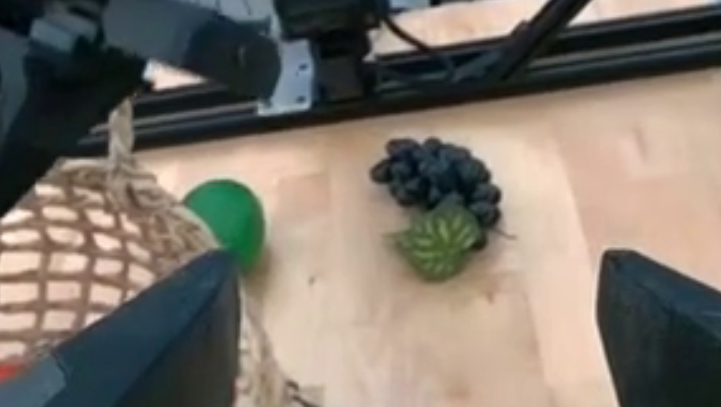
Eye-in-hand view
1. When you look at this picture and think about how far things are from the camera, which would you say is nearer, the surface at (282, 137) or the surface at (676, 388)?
The surface at (676, 388), I think.
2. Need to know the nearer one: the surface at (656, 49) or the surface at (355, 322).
That would be the surface at (355, 322).
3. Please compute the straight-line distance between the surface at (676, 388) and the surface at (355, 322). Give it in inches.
Around 19.2in.
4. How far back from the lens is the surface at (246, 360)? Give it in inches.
The camera is 12.6in from the surface at (246, 360).
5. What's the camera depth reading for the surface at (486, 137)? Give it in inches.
About 27.2in from the camera.
